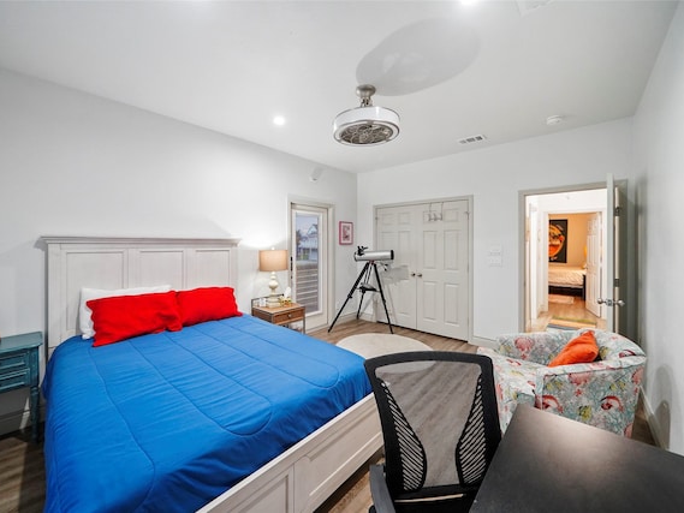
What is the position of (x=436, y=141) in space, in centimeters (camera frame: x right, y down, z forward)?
(117, -144, 375)

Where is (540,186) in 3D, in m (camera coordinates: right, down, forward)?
(2.34, -0.83, 3.63)

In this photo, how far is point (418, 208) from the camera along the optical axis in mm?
4700

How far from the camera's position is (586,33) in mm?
1914

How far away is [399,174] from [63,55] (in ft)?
13.4

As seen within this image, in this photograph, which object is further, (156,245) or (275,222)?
(275,222)

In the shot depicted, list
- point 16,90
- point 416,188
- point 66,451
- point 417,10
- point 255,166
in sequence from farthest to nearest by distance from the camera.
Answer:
1. point 416,188
2. point 255,166
3. point 16,90
4. point 417,10
5. point 66,451

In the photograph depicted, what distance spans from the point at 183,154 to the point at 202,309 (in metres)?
1.67

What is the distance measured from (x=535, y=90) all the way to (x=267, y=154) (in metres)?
2.92

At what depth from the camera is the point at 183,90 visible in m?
2.44

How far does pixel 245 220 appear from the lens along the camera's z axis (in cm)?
365

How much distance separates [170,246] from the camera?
2904mm

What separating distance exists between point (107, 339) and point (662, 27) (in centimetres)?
420

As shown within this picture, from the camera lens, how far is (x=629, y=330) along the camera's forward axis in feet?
10.3

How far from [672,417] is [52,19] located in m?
4.32

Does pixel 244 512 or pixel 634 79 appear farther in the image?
pixel 634 79

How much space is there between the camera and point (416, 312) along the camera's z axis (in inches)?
188

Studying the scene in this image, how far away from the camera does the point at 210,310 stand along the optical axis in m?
2.78

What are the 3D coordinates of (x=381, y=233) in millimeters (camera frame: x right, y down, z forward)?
(673, -396, 5157)

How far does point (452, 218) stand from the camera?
4357mm

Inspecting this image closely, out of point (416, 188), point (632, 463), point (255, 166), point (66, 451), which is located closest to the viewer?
point (632, 463)

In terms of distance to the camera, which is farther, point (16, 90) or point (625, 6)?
point (16, 90)

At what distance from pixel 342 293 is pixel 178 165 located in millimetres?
3119
